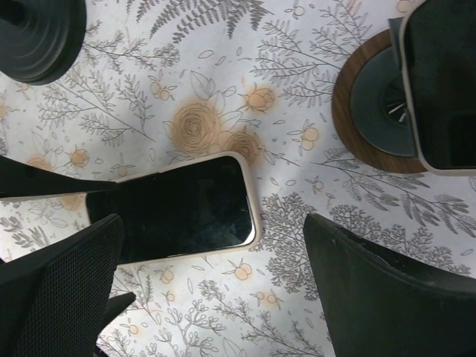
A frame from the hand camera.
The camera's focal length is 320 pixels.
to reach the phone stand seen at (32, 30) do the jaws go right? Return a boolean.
false
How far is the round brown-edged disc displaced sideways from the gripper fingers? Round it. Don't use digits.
right: eleven centimetres
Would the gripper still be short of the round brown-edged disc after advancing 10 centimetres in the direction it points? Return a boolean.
false
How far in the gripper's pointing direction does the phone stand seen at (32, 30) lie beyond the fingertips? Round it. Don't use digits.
nineteen centimetres
